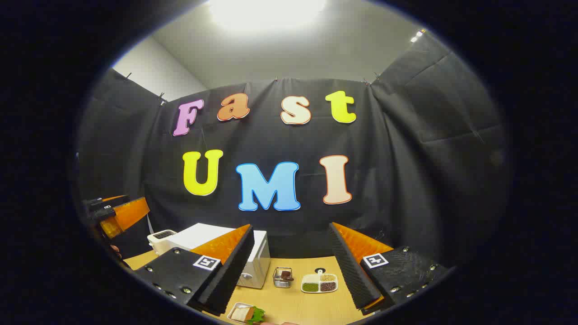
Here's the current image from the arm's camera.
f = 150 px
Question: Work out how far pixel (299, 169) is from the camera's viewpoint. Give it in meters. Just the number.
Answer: 0.767

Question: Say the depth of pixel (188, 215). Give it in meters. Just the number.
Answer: 0.695

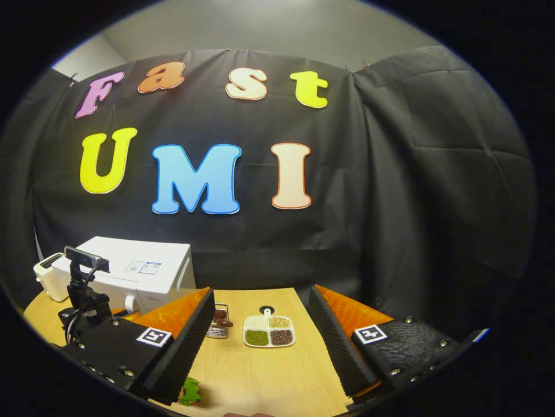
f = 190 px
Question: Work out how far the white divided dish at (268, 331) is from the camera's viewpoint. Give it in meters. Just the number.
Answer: 0.435

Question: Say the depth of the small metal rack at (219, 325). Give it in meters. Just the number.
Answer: 0.385

